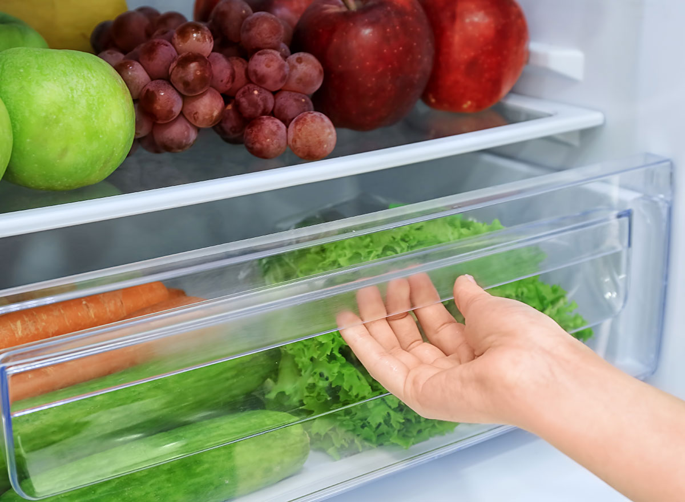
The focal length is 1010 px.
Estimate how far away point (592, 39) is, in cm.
60.5
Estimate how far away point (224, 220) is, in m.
0.63
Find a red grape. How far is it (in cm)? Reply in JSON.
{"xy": [311, 136], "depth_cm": 52.8}
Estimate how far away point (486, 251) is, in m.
0.52
